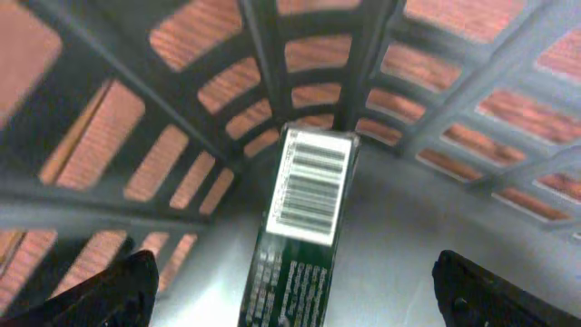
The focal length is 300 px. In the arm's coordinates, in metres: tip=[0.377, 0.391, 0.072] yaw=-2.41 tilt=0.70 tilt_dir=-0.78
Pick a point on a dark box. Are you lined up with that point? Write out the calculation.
Dark box: pixel (304, 218)
Going straight down, the gripper lands at: (289, 268)
Gap right in the picture ≈ 0.006 m
Gap up in the picture ≈ 0.015 m
Picture right, in the arm's axes = (cos(yaw), sin(yaw)) = (cos(-2.41), sin(-2.41)) = (-0.744, -0.668)
Picture up, in the arm's axes = (-sin(yaw), cos(yaw)) = (0.668, -0.744)
Move = gap right × picture right + gap up × picture up = 0.006 × (-0.744, -0.668) + 0.015 × (0.668, -0.744) = (0.006, -0.015) m
New position = tip + move = (0.377, 0.391) + (0.006, -0.015) = (0.383, 0.376) m
Length of the move = √(0.006² + (-0.015)²) = 0.016 m
Lined up (within 0.02 m)? 0.016 < 0.02, so yes
